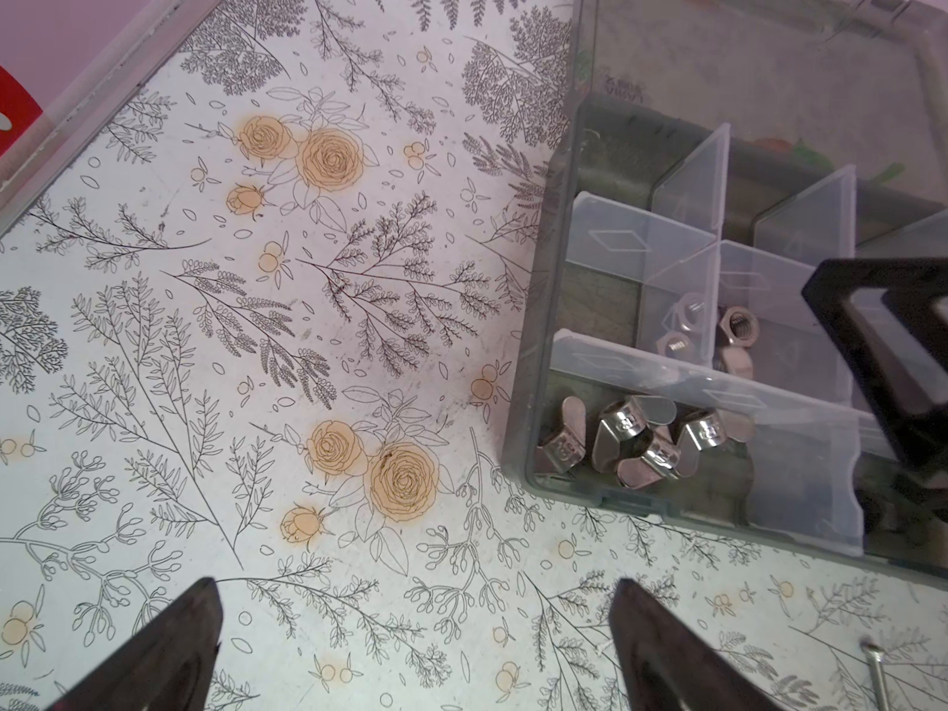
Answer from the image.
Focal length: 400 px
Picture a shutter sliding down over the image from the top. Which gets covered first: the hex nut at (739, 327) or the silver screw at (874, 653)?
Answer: The hex nut
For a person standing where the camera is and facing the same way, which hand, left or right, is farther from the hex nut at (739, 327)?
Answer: Left
